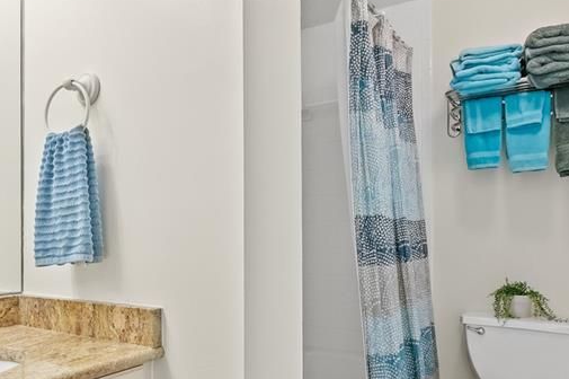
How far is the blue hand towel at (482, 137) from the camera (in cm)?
219.1
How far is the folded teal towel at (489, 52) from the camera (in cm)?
211.3
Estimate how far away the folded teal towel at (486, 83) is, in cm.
210.5
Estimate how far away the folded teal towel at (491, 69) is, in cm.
210.5
